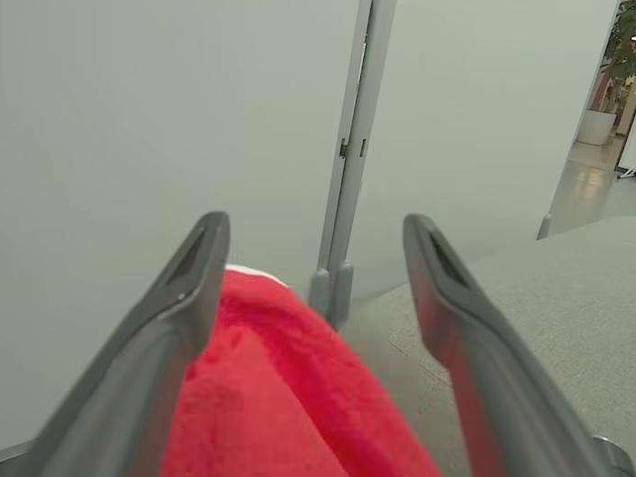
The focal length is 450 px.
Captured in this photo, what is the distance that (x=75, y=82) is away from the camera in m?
0.481

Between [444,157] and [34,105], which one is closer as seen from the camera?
[34,105]

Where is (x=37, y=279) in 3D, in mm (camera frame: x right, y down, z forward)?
(-350, 52, 548)

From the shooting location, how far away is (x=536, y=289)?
0.657 meters

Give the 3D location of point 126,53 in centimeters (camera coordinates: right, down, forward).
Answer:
(-22.6, -22.1, 50.3)

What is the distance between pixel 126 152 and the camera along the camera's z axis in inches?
21.77

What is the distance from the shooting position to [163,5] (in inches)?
19.85

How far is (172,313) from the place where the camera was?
78 millimetres

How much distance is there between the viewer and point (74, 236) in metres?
0.554

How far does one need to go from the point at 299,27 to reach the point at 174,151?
0.867ft

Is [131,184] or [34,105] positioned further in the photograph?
[131,184]

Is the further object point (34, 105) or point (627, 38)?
point (627, 38)

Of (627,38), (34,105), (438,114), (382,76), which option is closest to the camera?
(34,105)

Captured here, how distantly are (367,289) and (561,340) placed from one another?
1.692 feet

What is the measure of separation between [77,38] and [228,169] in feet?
0.880

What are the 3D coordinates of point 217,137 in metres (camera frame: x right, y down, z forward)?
(-0.142, -0.147, 0.631)

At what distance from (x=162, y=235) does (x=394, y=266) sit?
23.27 inches

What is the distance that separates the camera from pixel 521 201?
4.435ft

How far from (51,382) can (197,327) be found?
26.06 inches

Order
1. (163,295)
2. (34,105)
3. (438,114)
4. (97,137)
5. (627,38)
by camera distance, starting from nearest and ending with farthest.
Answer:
(163,295) < (34,105) < (97,137) < (438,114) < (627,38)

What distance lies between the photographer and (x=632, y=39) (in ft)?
12.419

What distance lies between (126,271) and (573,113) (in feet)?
4.406

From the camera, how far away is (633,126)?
3.786 m
